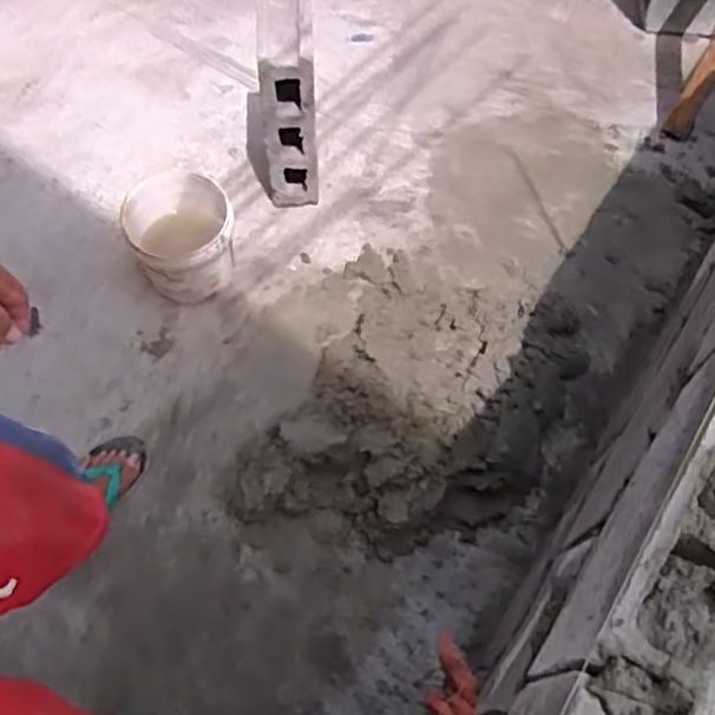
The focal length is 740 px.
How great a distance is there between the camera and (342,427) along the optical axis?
1.301 metres

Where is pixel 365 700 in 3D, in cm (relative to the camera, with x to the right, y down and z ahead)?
(1.2, 54.5, 117.8)

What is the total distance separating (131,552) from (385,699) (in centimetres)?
48.4

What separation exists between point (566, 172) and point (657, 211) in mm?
222

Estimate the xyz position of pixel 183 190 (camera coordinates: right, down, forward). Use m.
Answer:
(-0.344, -0.330, 1.467)

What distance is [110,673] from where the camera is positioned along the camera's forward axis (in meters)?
1.185

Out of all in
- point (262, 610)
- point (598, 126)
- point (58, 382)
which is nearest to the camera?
point (262, 610)

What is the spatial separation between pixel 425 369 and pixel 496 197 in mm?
521

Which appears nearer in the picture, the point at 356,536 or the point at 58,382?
the point at 356,536

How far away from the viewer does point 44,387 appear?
1.397 metres

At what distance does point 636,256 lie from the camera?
5.304 ft

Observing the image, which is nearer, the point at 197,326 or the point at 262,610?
the point at 262,610

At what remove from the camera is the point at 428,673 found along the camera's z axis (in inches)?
46.71

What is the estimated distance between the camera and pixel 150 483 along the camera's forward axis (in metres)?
1.315

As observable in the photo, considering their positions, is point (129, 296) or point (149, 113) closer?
point (129, 296)

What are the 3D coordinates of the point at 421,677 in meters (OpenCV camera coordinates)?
(0.103, 0.512, 1.185)

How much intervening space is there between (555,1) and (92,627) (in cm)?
190.7

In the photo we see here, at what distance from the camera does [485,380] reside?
1.319m

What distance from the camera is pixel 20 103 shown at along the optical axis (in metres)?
1.776

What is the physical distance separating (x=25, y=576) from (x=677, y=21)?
198.0 cm

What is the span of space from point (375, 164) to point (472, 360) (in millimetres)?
597

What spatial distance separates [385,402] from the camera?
129.7 centimetres

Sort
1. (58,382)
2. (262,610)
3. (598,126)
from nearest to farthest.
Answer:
(262,610) < (58,382) < (598,126)
